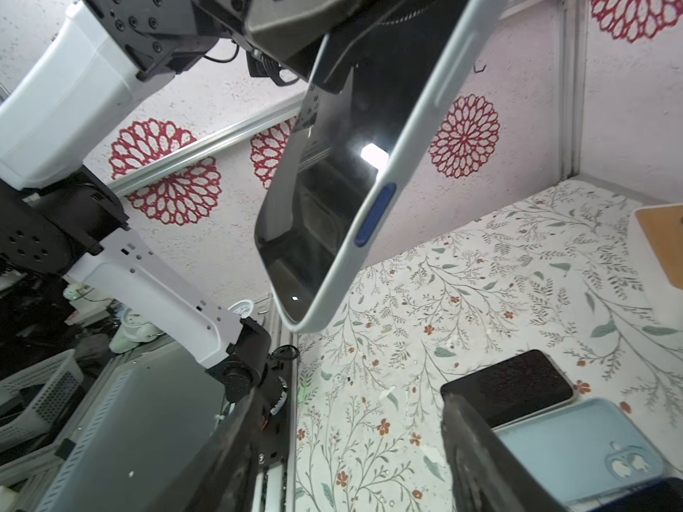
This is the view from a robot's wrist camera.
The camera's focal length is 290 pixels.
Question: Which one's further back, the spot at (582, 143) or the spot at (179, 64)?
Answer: The spot at (582, 143).

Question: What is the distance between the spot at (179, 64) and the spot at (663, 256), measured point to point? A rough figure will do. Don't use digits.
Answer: Five hundred seventy-eight millimetres.

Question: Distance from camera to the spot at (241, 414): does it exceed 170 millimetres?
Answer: No.

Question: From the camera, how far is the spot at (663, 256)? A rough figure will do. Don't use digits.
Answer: Three hundred fifty-three millimetres.

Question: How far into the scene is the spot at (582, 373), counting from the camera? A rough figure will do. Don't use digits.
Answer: Three hundred forty-seven millimetres.

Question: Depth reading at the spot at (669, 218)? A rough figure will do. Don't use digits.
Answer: Three hundred ninety millimetres.

